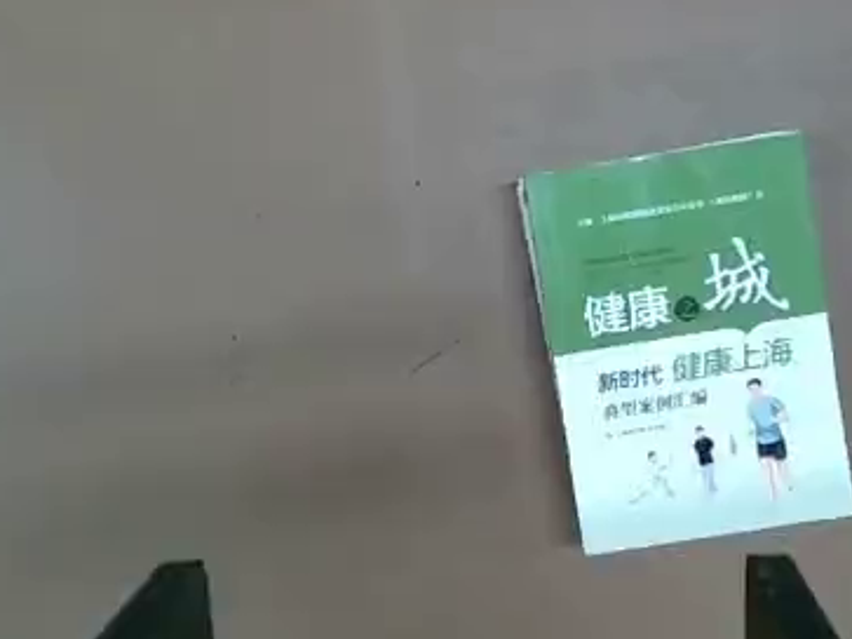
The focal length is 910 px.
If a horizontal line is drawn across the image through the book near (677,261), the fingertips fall below it.
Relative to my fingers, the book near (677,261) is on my right.
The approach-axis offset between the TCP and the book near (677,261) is 404 millimeters.
